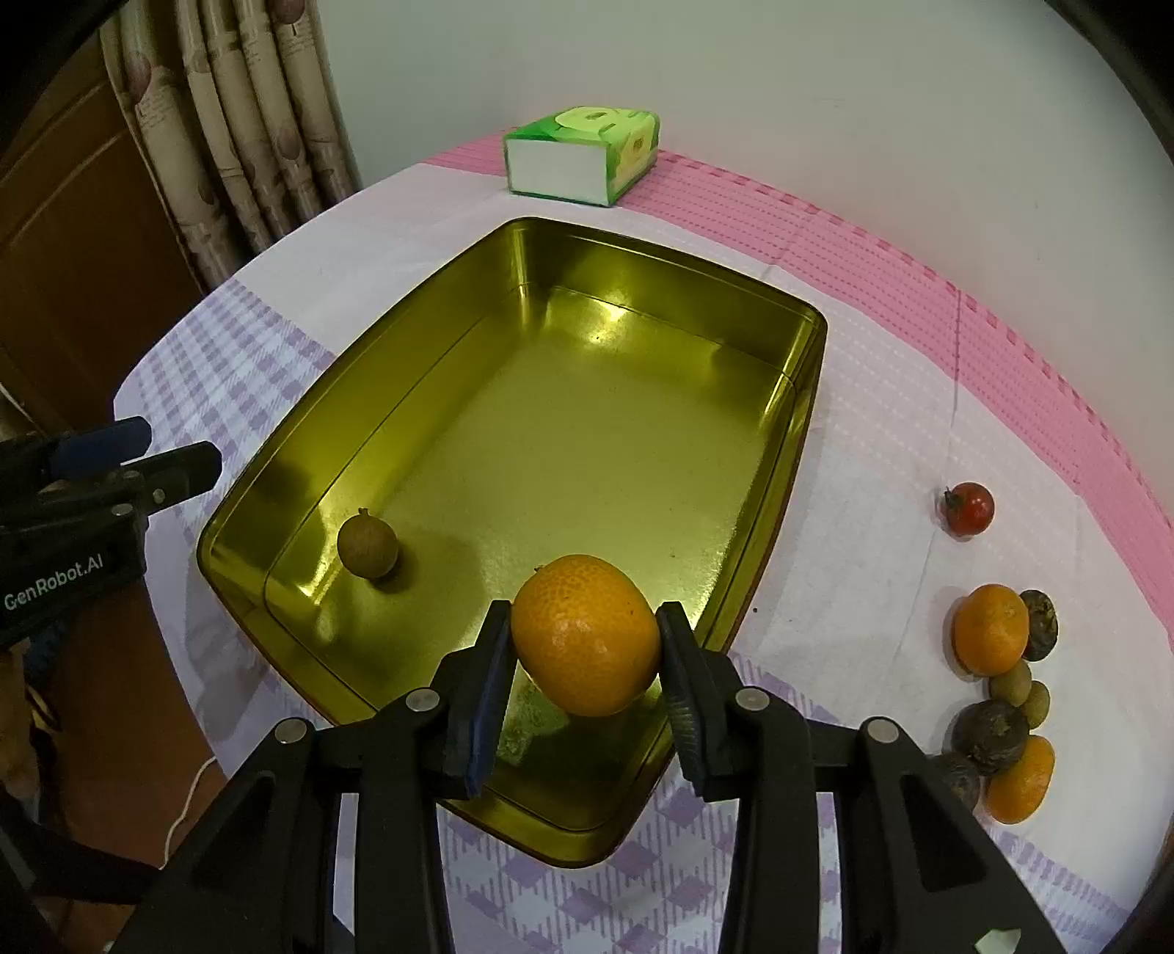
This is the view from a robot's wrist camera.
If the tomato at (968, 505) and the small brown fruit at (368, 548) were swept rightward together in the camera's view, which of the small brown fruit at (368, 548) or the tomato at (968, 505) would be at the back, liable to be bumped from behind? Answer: The small brown fruit.
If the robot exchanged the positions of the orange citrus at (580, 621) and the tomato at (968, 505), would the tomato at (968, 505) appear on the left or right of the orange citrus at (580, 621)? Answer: Left.
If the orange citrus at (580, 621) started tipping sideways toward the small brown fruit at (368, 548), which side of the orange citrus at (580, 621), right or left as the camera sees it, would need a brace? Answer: Left.
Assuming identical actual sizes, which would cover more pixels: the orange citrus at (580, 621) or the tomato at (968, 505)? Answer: The orange citrus.
